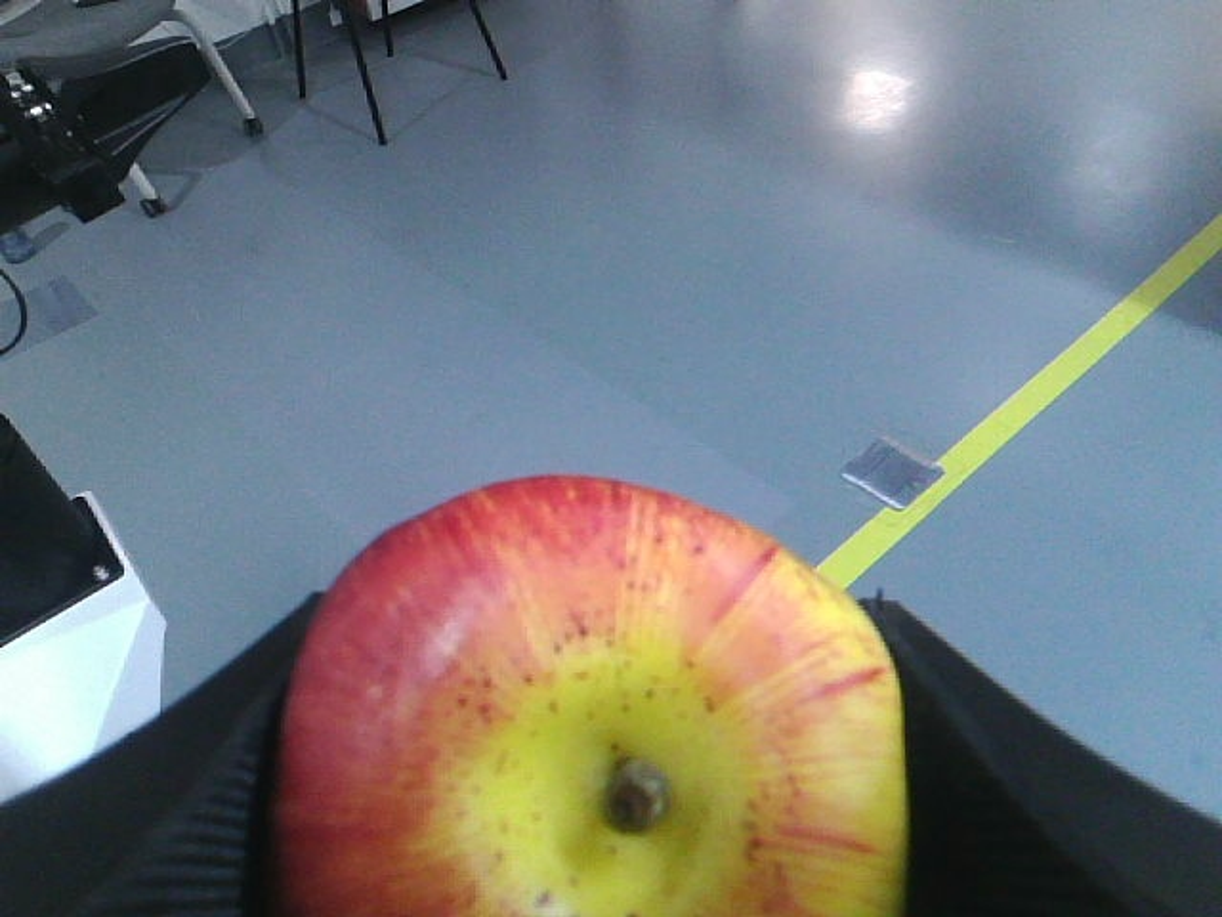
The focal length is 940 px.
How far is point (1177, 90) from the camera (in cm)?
234.7
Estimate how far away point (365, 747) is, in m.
0.088
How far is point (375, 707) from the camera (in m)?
0.089
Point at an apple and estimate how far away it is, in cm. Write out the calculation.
Location: (579, 698)
Edge pixels: (287, 696), (898, 696)
Size in pixels = 898 − 287 = 611 px
Physical size ≈ 6.1 cm
Depth = focal length × physical size / size in pixels = 940 × 6.1 / 611 = 9.4 cm
